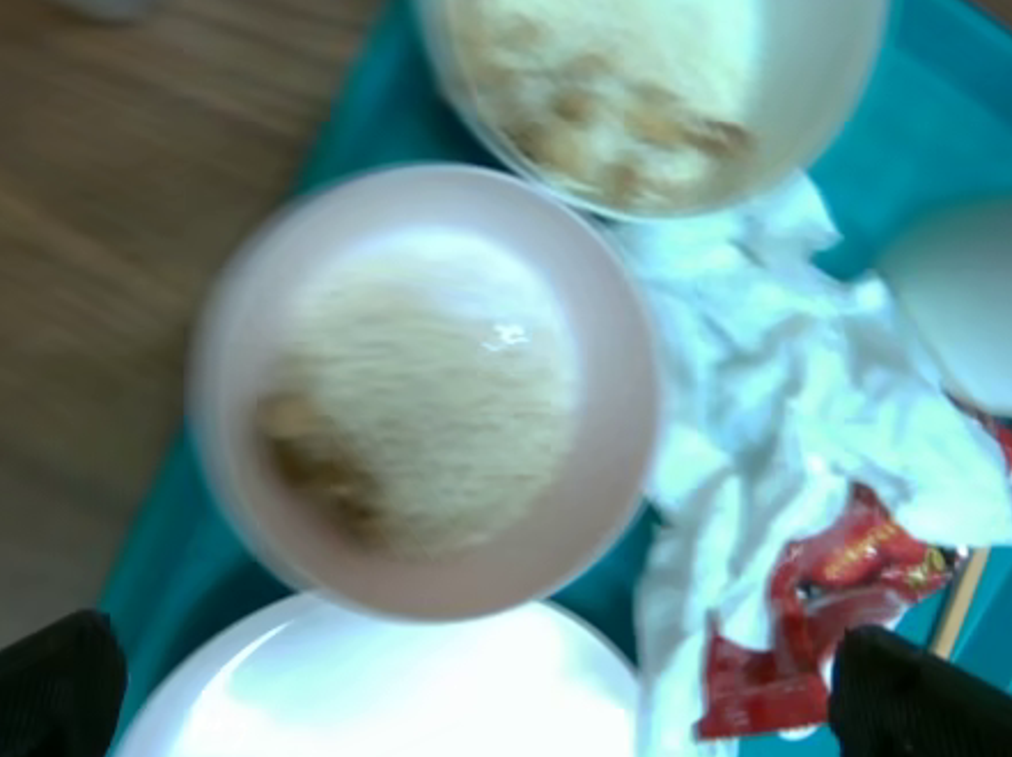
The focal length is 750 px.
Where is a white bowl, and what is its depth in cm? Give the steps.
Location: (444, 203)
Edges: (423, 166), (423, 618)
Size in pixels = 618 - 166 = 452 px
True size ≈ 11.9 cm
Distance from the camera = focal length × true size / size in pixels = 750 × 11.9 / 452 = 19.7 cm
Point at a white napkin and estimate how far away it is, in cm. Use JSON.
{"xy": [811, 409], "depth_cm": 21.1}
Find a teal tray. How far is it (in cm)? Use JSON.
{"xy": [974, 125], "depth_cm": 25.0}
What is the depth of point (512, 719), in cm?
25.6
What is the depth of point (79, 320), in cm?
22.3
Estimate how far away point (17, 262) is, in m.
0.218
